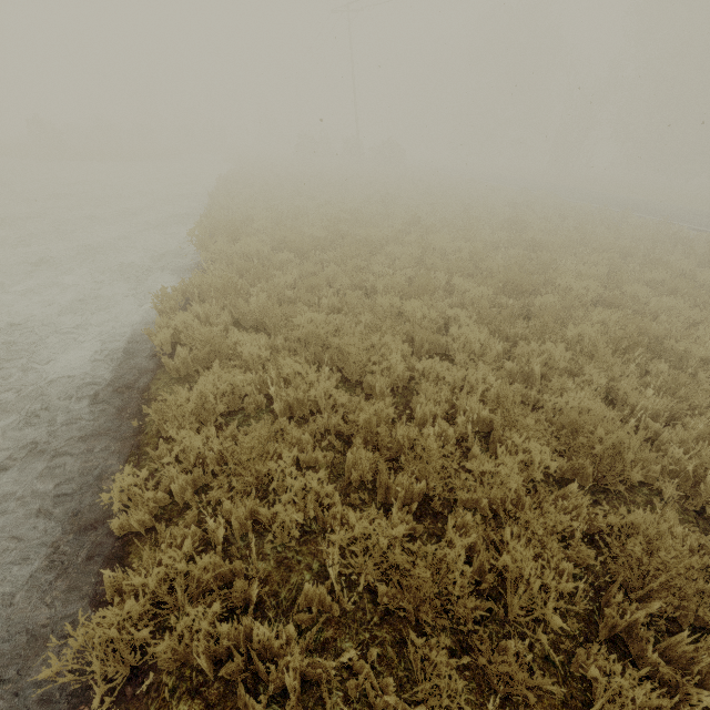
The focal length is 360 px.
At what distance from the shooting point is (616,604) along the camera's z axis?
2572 millimetres

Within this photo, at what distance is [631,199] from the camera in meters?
22.9

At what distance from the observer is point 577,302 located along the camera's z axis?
684 centimetres

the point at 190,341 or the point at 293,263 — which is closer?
the point at 190,341

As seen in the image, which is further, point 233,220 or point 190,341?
point 233,220

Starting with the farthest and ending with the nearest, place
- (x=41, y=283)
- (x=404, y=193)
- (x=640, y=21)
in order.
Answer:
(x=640, y=21) > (x=404, y=193) > (x=41, y=283)

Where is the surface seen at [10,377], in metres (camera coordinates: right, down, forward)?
(-4.72, 0.31, 4.86)

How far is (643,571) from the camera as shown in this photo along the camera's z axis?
2.66m

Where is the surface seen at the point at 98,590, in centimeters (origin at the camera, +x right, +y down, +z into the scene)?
(-193, 178, 267)

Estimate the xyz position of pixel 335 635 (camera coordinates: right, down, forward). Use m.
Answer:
(-0.14, 1.96, 2.49)

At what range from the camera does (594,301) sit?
7684mm

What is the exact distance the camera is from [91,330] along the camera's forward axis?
6109 mm

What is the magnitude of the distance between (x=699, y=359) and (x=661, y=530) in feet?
12.4

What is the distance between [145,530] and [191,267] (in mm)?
7179

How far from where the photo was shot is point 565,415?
422cm

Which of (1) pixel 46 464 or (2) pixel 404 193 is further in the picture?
(2) pixel 404 193

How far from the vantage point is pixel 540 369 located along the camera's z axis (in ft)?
16.8

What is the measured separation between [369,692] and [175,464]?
241 cm

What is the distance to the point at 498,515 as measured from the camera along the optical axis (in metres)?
3.37

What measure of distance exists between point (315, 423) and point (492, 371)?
2890 millimetres

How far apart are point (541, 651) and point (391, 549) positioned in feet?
3.93

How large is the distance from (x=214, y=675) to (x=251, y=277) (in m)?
6.23

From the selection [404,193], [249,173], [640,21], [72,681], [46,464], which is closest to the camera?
[72,681]
